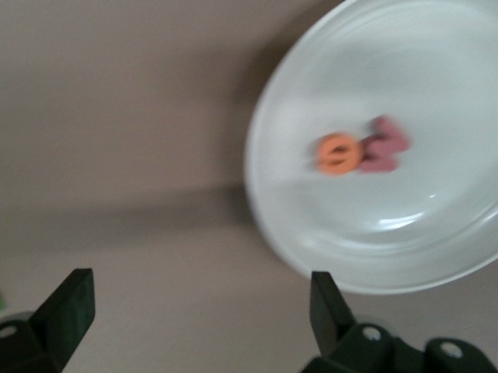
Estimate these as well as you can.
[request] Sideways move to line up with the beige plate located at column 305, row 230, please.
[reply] My estimate is 2.4 in right.
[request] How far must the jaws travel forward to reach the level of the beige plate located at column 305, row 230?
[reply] 2.9 in ahead.
